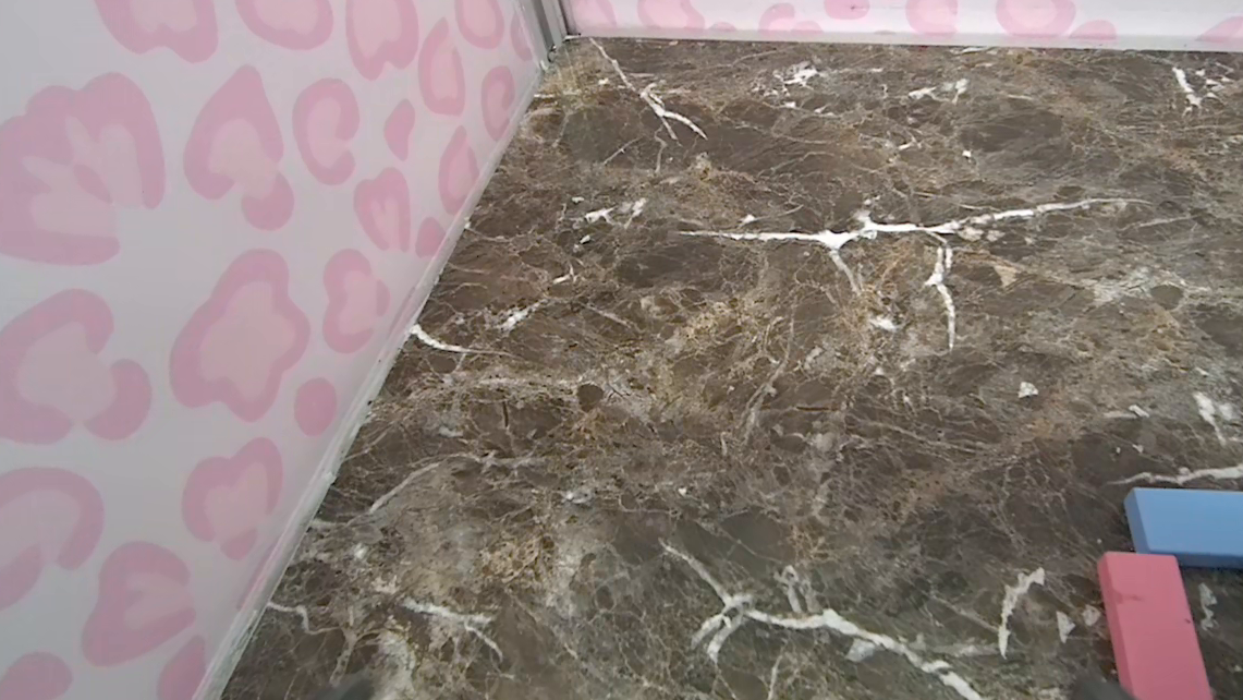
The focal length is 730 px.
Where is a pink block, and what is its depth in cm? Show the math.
Location: (1160, 668)
Edges: (1114, 650), (1194, 628)
Size in pixels = √((1194 − 1114)² + (650 − 628)²) = 83 px
Actual size ≈ 3.4 cm
Depth = focal length × actual size ÷ size in pixels = 730 × 3.4 ÷ 83 = 29.9 cm
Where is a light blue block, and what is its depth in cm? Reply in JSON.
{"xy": [1218, 528], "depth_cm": 31.9}
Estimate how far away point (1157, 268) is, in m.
0.422
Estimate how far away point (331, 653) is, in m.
0.352
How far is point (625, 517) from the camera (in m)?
0.374
